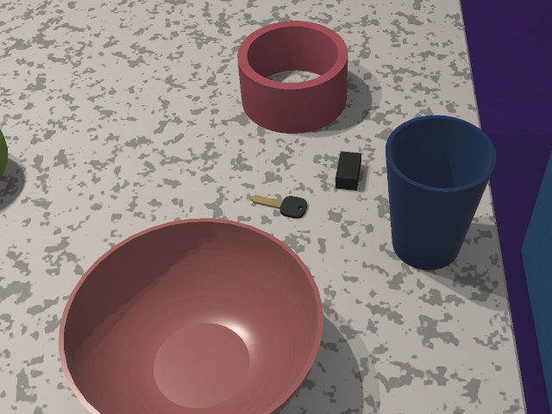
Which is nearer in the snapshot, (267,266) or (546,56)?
(267,266)

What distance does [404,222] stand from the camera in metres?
0.518

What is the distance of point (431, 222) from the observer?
50.1 cm

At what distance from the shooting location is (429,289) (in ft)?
1.769

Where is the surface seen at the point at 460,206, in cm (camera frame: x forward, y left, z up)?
(48.9, -11.6, 0.0)

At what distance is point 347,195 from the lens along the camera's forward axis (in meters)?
0.601

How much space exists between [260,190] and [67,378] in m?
0.228

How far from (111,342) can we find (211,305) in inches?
2.83

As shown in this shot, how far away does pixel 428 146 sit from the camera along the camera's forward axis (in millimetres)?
533

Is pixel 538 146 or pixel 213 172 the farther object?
pixel 538 146

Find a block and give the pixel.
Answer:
(348, 171)

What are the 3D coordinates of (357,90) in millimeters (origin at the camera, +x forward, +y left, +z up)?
(683, -72, 102)

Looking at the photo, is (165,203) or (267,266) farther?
(165,203)

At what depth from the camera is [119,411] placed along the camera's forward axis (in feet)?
1.521

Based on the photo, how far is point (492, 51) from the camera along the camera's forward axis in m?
2.051

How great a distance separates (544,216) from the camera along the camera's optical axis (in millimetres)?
1432

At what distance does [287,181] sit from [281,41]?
14.2 centimetres

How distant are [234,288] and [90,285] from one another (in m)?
0.096
